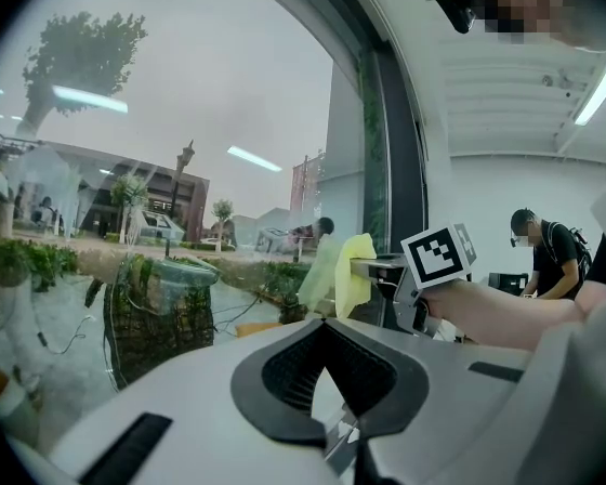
- Find the cloth and give the pixel.
- (353, 277)
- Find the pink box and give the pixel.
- no pink box in view
